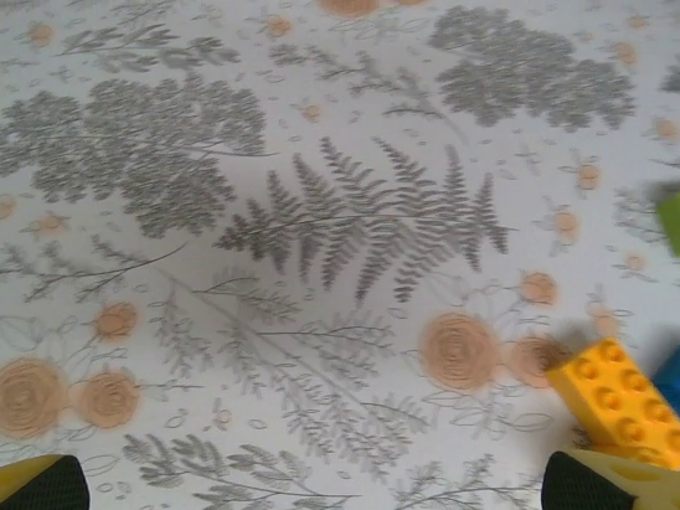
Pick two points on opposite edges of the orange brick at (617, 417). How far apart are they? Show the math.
Actual span ≈ 3.7 cm
Opposite edges: (591, 439), (655, 388)
Span in the image = √((655 - 591)² + (439 - 388)²) = 82 px
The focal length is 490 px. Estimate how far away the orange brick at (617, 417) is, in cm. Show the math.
Depth = focal length · actual span / span in the image = 490 · 3.7 / 82 = 22.1 cm
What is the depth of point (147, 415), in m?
0.234
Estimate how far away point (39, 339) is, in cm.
24.3
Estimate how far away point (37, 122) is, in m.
0.279
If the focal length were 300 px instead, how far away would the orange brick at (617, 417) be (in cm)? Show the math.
Depth = focal length · actual span / span in the image = 300 · 3.7 / 82 = 13.5 cm
